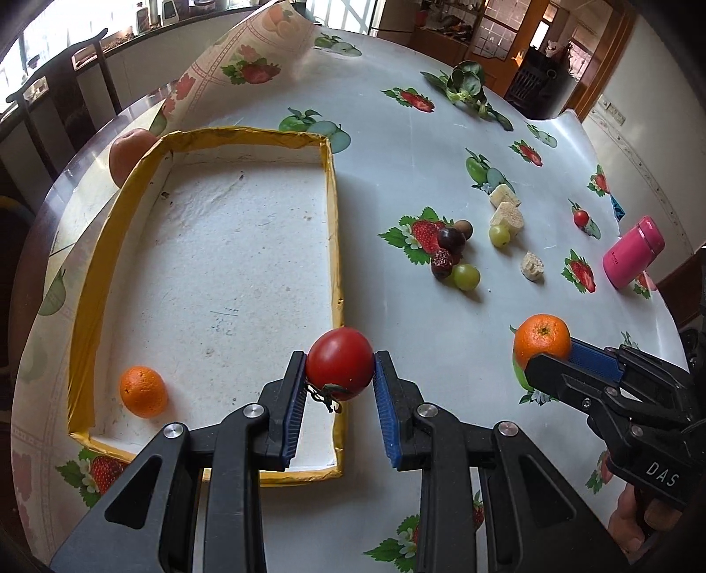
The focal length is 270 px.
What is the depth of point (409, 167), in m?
0.299
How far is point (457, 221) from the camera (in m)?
0.254
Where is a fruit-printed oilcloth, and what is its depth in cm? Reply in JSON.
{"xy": [397, 146], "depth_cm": 30.8}
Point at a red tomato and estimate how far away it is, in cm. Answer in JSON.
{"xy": [339, 364], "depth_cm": 10.5}
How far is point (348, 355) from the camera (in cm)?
10.7
